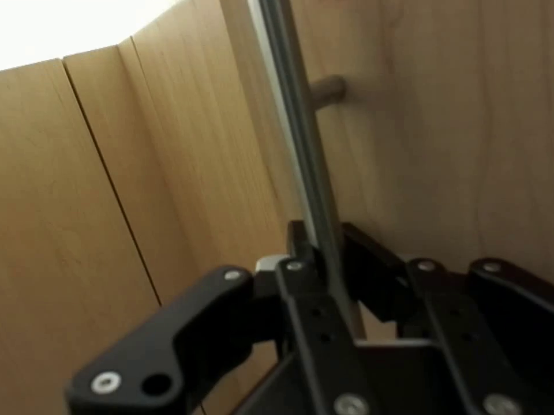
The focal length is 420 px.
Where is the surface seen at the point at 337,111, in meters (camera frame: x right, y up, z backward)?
(0.026, 0.042, -0.186)

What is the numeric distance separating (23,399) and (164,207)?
0.30m

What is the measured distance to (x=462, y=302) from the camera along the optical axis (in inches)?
4.12

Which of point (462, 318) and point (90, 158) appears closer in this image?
point (462, 318)

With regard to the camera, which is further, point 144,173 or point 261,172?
point 144,173

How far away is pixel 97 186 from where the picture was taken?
0.54 m

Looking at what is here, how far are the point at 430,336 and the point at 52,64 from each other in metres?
0.53

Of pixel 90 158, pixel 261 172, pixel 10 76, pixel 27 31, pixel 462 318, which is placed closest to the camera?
pixel 462 318

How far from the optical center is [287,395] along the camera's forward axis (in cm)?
8.2

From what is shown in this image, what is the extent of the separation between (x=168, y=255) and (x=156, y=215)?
0.204 ft

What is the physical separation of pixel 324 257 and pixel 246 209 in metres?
0.31

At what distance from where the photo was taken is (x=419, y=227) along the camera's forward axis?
0.18 meters

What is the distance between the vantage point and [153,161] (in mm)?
587

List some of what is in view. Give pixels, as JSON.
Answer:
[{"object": "handle", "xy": [302, 132]}]

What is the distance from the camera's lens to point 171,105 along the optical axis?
1.584 ft

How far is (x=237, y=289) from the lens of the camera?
0.371 feet

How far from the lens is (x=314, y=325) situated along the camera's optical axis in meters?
0.09

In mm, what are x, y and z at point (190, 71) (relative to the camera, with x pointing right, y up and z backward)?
(-87, 136, -419)
